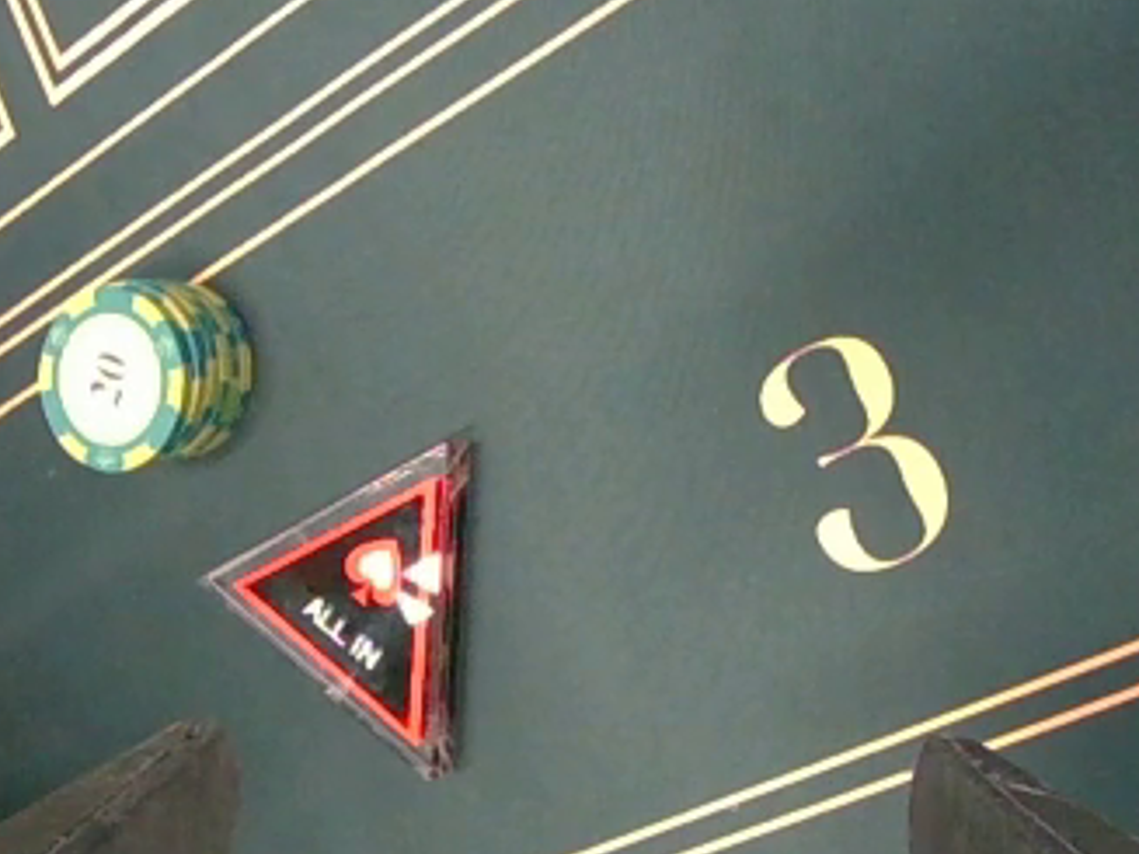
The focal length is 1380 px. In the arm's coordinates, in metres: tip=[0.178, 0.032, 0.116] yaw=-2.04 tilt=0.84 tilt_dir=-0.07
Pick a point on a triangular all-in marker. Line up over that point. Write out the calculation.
Triangular all-in marker: at (353, 594)
Where the gripper would land: (829, 615)
Gap right in the image ≈ -0.101 m
Gap up in the image ≈ -0.001 m
Image right, in the arm's axes = (cos(yaw), sin(yaw)) = (cos(-2.04), sin(-2.04)) = (-0.452, -0.892)
Image up, in the arm's axes = (-sin(yaw), cos(yaw)) = (0.892, -0.452)
Move = gap right · image right + gap up · image up = -0.101 · (-0.452, -0.892) + (-0.001) · (0.892, -0.452) = (0.045, 0.091) m
Goal = tip + move = (0.178, 0.032) + (0.045, 0.091) = (0.223, 0.123) m
Distance to move = √(0.045² + 0.091²) = 0.102 m
Lined up already (within 0.02 m)? 0.102 ≥ 0.02, so no
